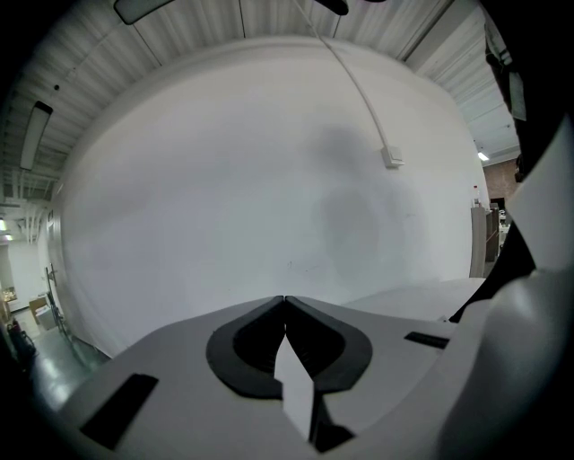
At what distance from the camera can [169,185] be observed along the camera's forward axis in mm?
415

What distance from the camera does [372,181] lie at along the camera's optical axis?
0.44 m

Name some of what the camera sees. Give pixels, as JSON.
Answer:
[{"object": "thin cable", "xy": [358, 86]}]

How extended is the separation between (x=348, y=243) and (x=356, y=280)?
145 millimetres

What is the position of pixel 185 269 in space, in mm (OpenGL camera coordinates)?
(-377, -149, -426)

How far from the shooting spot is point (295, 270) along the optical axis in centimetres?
43.5

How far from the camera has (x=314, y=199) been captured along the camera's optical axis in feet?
1.42

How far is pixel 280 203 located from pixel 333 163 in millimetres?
234

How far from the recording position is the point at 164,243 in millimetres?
420

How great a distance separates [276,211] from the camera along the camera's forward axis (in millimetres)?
429

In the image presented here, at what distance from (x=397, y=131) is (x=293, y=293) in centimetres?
84.2

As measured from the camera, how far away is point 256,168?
0.42 metres

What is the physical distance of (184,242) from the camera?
1.388 feet

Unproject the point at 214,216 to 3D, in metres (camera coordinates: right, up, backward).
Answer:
(-0.241, 0.041, -0.424)

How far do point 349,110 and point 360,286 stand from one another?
71.0 cm
